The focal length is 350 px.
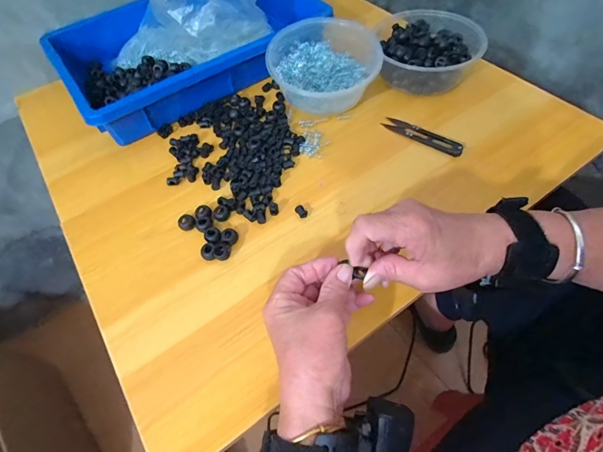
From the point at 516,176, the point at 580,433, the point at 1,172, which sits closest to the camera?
the point at 580,433

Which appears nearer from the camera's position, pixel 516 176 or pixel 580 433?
pixel 580 433

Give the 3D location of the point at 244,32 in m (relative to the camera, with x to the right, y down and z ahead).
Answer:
(-0.083, -0.279, 0.505)

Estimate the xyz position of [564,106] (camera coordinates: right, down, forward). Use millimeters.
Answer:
(332, -151, 451)

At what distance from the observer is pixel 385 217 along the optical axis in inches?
10.17

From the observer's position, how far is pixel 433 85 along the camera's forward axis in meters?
0.47

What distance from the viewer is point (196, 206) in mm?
392

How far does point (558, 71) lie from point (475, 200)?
69.9cm

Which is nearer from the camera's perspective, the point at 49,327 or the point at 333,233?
the point at 333,233

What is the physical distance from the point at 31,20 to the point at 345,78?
18.01 inches

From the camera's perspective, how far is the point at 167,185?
0.41 meters

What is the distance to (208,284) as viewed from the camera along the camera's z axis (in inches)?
13.43

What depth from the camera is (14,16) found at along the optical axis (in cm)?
48.4

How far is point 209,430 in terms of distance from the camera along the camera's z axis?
0.893 ft

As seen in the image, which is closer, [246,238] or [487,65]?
[246,238]

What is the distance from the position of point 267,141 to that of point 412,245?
25.1 cm

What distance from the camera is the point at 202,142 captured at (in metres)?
0.45

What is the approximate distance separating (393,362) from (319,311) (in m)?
0.59

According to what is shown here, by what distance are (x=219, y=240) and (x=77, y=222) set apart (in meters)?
0.18

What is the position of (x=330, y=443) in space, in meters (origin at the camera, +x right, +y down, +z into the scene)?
(0.017, 0.132, 0.216)

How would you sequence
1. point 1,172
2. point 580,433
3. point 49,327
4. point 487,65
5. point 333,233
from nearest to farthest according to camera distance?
point 580,433 < point 333,233 < point 487,65 < point 1,172 < point 49,327

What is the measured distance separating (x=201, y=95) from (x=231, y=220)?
21.5cm

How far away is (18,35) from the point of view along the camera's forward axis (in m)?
0.50
